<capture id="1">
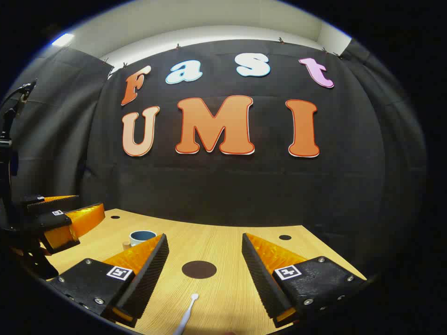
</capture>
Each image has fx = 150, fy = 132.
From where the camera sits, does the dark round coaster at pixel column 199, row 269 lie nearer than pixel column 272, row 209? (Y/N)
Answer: Y
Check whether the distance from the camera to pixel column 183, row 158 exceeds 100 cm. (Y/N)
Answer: N
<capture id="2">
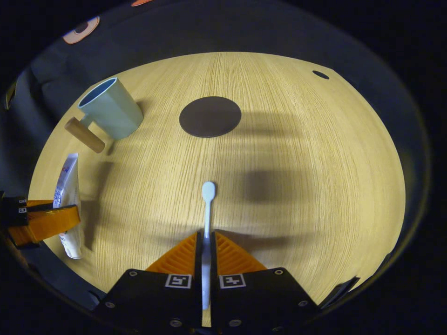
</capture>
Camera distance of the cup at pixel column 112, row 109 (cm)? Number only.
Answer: 14.0
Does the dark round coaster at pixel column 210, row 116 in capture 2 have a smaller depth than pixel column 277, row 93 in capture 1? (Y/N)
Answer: Y
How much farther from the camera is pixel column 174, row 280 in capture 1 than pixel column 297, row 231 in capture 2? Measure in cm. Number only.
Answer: 10.5
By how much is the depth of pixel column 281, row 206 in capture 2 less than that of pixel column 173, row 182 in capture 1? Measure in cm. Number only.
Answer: 56.5
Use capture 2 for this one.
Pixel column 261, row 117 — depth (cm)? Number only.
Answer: 18.9
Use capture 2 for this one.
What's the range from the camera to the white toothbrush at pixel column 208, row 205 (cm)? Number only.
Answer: 13.9
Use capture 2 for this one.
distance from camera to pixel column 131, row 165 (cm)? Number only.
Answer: 16.6
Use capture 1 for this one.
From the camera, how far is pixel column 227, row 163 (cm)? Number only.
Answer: 65.0
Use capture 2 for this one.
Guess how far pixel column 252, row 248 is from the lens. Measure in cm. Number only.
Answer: 12.1
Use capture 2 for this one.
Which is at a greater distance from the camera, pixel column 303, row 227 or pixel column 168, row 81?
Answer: pixel column 168, row 81
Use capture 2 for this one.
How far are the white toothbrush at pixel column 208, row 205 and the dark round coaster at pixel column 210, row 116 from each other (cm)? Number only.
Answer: 13.2
